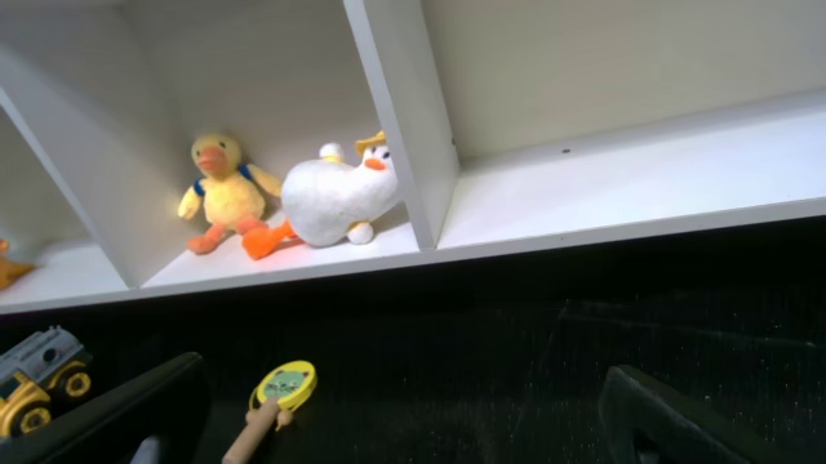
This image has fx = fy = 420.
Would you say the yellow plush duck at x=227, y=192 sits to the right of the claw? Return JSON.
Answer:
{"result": false}
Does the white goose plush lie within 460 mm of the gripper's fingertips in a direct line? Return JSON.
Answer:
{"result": true}
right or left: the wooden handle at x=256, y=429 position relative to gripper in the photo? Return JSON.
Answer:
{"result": "left"}
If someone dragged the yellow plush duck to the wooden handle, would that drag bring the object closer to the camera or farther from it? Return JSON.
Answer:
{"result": "closer"}
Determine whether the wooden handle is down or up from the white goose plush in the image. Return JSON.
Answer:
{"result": "down"}
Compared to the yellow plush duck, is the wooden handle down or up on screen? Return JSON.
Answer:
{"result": "down"}
